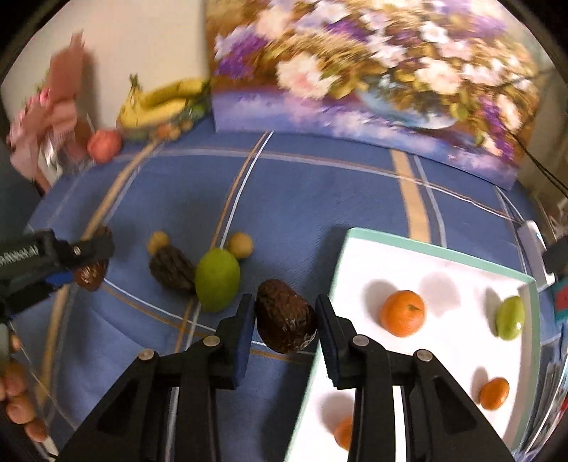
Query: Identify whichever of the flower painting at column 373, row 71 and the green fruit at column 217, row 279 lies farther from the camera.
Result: flower painting
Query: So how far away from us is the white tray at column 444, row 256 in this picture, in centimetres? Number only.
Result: 16.8
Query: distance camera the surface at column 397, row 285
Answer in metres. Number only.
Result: 0.177
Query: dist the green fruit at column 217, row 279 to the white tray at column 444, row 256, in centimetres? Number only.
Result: 20.7
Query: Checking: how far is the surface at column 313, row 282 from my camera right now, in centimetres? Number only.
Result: 18.6
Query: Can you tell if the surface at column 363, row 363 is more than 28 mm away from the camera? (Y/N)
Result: Y.
